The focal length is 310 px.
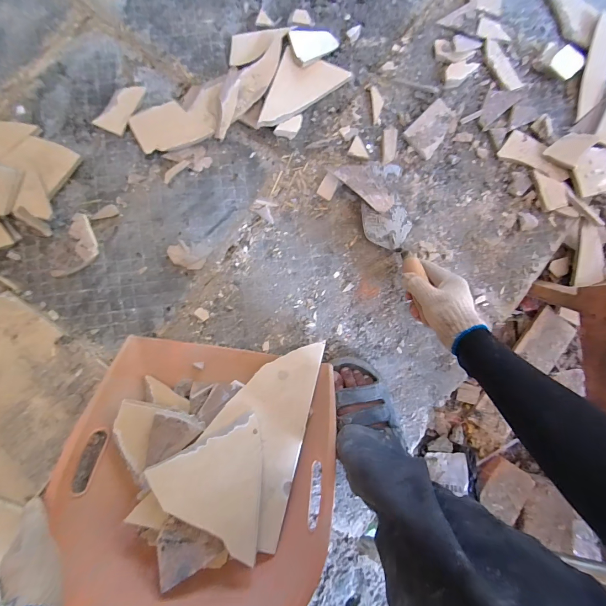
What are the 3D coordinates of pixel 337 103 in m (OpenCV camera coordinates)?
(0.068, -0.392, 0.604)

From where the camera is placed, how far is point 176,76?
0.589 m

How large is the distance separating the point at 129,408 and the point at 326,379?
0.321 metres

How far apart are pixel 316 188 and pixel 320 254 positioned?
0.417ft

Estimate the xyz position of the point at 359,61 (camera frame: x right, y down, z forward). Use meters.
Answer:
(0.111, -0.479, 0.609)

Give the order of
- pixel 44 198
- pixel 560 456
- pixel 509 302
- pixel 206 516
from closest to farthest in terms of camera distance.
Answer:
pixel 560 456
pixel 206 516
pixel 44 198
pixel 509 302

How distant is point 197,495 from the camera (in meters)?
0.451

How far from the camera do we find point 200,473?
458 mm

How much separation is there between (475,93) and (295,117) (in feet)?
1.217

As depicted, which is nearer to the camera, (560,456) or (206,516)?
(560,456)

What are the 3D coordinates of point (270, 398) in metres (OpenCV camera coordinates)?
(-0.054, 0.159, 0.514)

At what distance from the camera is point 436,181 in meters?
0.609

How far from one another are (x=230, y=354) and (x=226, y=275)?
0.477 feet

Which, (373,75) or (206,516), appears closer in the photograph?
(206,516)

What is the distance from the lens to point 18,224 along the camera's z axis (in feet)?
1.784

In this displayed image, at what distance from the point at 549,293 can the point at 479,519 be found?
1.669 ft

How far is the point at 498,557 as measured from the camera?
0.743 feet

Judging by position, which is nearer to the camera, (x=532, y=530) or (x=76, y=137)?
(x=76, y=137)

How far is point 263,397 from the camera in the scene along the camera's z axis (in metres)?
0.511

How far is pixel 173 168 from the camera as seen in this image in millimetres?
570

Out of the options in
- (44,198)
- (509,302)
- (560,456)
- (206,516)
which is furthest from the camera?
(509,302)

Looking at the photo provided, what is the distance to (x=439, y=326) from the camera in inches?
17.99

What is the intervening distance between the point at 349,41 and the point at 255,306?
556mm
